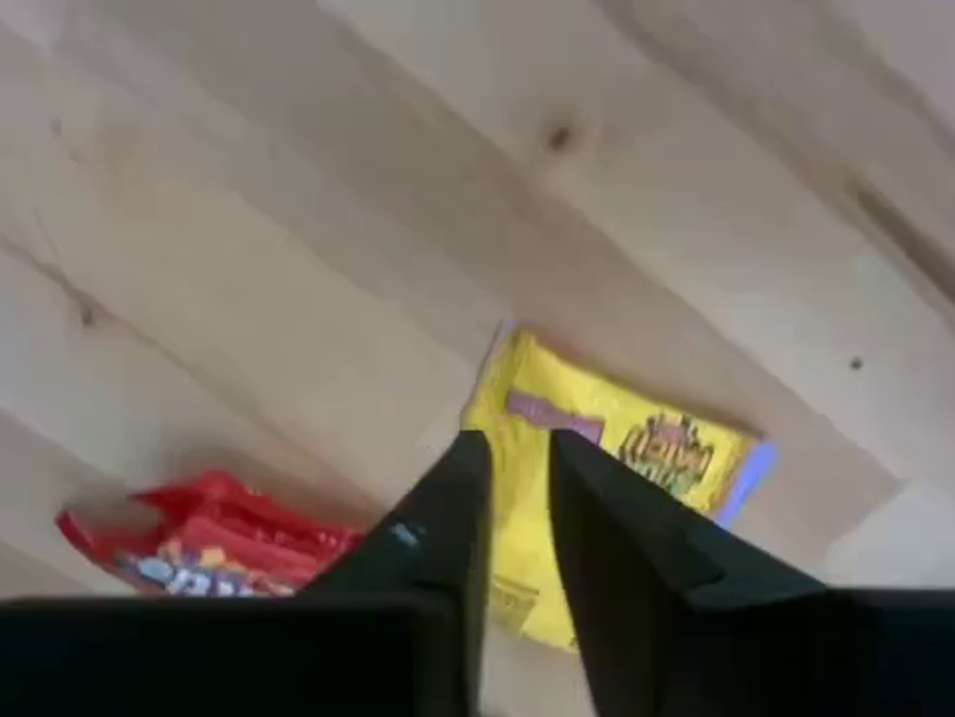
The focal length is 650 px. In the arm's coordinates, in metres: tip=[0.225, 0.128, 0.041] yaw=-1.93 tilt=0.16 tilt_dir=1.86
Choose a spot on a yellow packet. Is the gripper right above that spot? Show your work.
Yellow packet: at (540, 395)
Spot straight below the gripper: (546, 338)
Offset right in the picture ~ 0.000 m
Offset up in the picture ~ -0.014 m
Picture right, in the arm's axes = (cos(yaw), sin(yaw)) = (cos(-1.93), sin(-1.93)) = (-0.352, -0.936)
Picture up, in the arm's axes = (-sin(yaw), cos(yaw)) = (0.936, -0.352)
Move = offset right * picture right + offset up * picture up = 0.000 * (-0.352, -0.936) + (-0.014) * (0.936, -0.352) = (-0.013, 0.005) m
New position = tip + move = (0.225, 0.128) + (-0.013, 0.005) = (0.212, 0.133) m
Length of the move = sqrt((-0.013)**2 + 0.005**2) = 0.014 m
Lined up (within 0.02 m)? 0.014 < 0.02, so yes
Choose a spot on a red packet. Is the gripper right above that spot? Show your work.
Red packet: at (199, 538)
Spot straight below the gripper: (546, 338)
Offset right in the picture ~ -0.083 m
Offset up in the picture ~ -0.048 m
Picture right, in the arm's axes = (cos(yaw), sin(yaw)) = (cos(-1.93), sin(-1.93)) = (-0.352, -0.936)
Picture up, in the arm's axes = (-sin(yaw), cos(yaw)) = (0.936, -0.352)
Move = offset right * picture right + offset up * picture up = -0.083 * (-0.352, -0.936) + (-0.048) * (0.936, -0.352) = (-0.016, 0.095) m
New position = tip + move = (0.225, 0.128) + (-0.016, 0.095) = (0.209, 0.223) m
Length of the move = sqrt((-0.016)**2 + 0.095**2) = 0.096 m
Lined up (within 0.02 m)? 0.096 >= 0.02, so no
